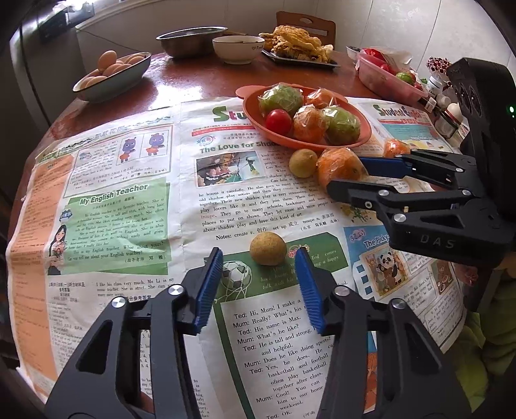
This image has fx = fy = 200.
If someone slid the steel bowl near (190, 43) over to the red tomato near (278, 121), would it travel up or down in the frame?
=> down
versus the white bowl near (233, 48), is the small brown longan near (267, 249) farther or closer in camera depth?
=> closer
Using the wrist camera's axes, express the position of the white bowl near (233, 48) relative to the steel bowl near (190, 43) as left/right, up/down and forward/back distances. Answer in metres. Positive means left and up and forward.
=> -0.107, -0.065, -0.023
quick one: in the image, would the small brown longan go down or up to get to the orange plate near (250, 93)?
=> up
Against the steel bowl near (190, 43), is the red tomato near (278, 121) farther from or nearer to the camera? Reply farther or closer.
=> closer
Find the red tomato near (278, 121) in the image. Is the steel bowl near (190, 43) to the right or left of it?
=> left
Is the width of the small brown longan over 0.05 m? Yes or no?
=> No
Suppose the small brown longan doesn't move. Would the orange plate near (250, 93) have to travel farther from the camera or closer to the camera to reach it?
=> closer
